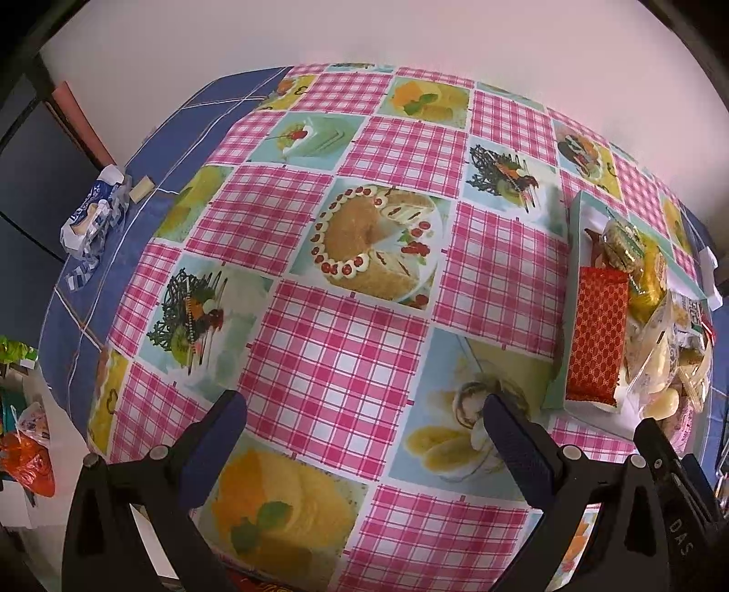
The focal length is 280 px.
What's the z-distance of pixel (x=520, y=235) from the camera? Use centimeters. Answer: Roughly 22.5 centimeters.
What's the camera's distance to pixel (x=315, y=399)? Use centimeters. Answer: Depth: 19.0 centimeters.
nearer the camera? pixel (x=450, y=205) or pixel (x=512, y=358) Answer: I'd say pixel (x=512, y=358).
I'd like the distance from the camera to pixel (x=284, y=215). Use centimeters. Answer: Estimated at 24.6 centimeters.
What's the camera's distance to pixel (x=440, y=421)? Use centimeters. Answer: I'd say 18.1 centimeters.
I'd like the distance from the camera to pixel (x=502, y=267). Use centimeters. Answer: Pixel (x=502, y=267) sits about 21.7 centimeters away.
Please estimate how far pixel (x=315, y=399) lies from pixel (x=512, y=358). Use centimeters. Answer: approx 15.1 centimeters
